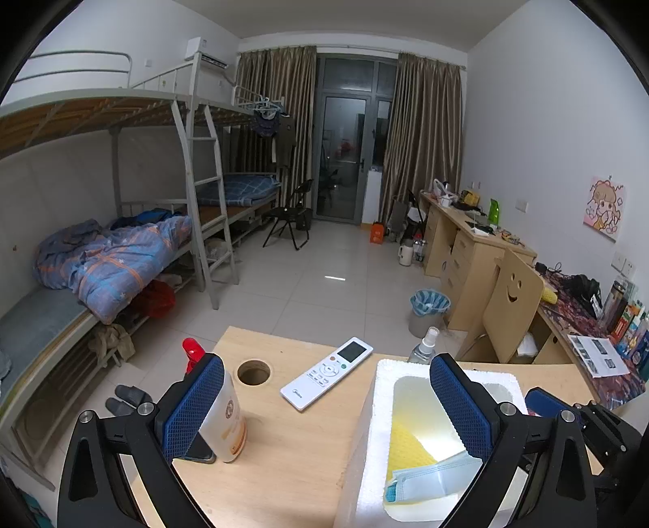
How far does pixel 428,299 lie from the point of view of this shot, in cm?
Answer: roughly 165.7cm
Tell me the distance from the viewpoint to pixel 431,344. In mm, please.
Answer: roughly 348mm
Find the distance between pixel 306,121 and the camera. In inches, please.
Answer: roughly 114.9in
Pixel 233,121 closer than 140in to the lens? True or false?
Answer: true
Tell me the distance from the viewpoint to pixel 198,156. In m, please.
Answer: roughly 2.612m
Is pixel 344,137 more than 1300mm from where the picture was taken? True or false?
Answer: true
